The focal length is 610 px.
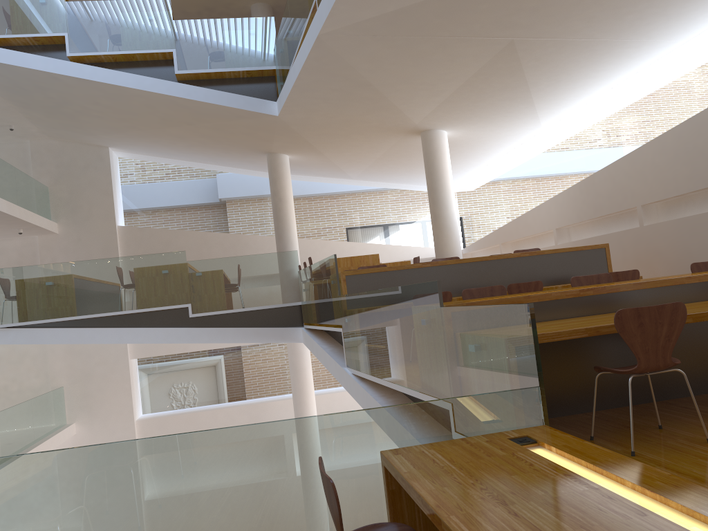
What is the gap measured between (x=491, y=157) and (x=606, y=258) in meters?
4.93

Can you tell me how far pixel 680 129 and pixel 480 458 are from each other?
5.97 meters

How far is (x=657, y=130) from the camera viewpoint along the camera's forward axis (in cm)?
742

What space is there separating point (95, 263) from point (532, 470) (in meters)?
7.83

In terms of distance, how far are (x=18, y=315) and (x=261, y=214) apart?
6.19 metres

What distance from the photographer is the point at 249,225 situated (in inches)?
539

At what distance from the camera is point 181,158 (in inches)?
527

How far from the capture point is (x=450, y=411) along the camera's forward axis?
2718mm

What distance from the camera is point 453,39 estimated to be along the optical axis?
20.7ft

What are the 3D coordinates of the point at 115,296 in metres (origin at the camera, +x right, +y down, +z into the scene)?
(-3.36, 0.43, 8.65)

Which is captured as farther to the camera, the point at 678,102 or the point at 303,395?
the point at 303,395

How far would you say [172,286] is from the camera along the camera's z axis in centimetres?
878

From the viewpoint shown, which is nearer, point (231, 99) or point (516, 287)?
point (516, 287)

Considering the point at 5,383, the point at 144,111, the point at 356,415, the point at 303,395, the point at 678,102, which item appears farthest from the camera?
the point at 5,383

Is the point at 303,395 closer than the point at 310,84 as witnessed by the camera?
No

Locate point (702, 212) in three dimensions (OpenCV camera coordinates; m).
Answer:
(3.96, -0.60, 6.95)

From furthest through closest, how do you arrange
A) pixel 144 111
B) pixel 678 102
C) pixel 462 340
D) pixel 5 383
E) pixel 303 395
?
pixel 5 383 > pixel 303 395 > pixel 144 111 > pixel 678 102 > pixel 462 340

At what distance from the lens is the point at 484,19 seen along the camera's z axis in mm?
5899

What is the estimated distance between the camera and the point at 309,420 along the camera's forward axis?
105 inches

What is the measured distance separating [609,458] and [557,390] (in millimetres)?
1784

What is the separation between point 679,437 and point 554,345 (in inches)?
37.1

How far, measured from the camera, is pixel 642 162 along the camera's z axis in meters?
7.56

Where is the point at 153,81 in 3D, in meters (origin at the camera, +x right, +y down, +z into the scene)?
(-2.93, -2.69, 8.97)
